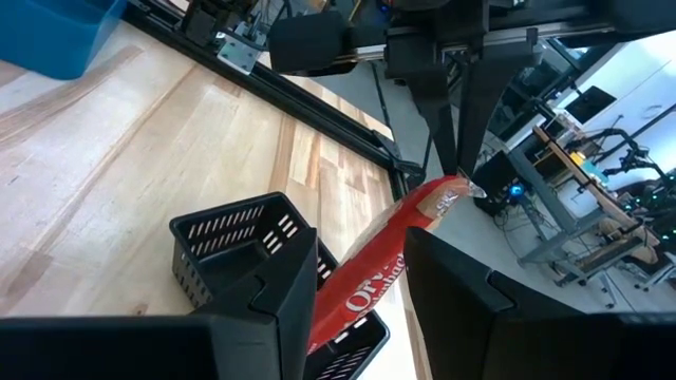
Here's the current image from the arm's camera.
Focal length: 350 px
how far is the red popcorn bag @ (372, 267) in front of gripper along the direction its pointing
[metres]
0.057 m
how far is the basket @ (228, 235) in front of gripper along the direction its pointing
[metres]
0.161 m
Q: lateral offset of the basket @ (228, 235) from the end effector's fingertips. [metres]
0.102 m left
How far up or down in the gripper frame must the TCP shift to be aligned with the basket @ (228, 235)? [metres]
0.083 m down
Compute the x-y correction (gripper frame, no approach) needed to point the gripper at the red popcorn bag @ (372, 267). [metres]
0.008 m right, 0.045 m down
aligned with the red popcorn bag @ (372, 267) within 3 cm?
no
